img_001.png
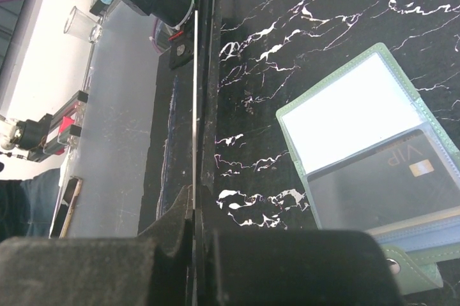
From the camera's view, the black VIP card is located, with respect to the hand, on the right.
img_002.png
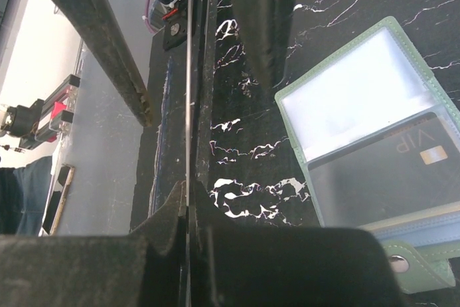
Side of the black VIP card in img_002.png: right.
